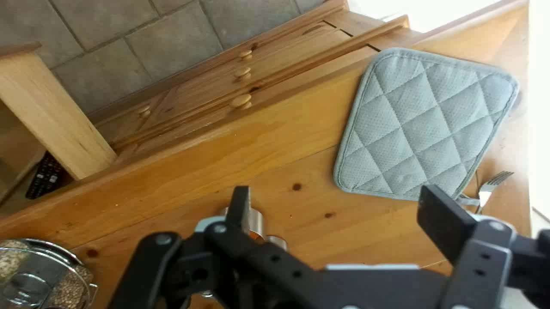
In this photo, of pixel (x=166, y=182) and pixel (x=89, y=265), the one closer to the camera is pixel (x=166, y=182).
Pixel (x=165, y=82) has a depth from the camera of 46.9 inches.
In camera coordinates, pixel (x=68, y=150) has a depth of 22.8 inches.
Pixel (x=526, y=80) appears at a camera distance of 16.2 inches.
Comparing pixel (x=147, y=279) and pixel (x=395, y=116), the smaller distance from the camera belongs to pixel (x=147, y=279).
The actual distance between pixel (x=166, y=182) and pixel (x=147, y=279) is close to 14.7 inches.
